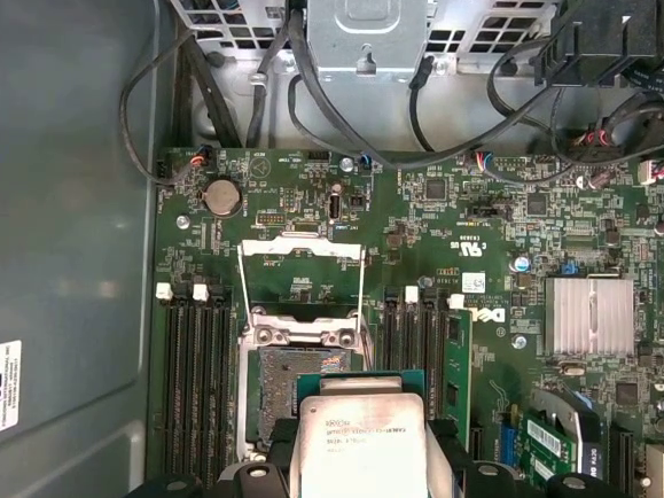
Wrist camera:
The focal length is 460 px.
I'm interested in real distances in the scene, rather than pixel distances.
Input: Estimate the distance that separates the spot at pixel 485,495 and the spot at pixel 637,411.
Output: ~210 mm
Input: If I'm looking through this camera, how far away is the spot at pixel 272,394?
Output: ~255 mm
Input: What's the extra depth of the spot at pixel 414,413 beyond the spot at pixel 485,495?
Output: ~59 mm
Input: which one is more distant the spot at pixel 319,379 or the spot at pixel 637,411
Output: the spot at pixel 637,411
